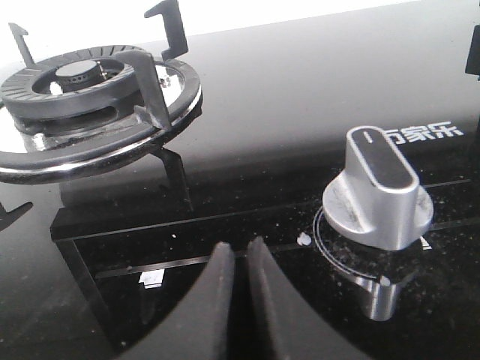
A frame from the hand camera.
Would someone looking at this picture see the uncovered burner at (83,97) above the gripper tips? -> Yes.
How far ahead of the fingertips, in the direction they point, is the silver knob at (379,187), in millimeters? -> Close to 33 mm.
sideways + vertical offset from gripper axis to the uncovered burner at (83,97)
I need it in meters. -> Move the gripper 0.111 m left and 0.023 m up.
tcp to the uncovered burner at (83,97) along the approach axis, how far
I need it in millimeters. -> 174 mm.
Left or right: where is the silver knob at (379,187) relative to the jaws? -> Going by the photo, right.
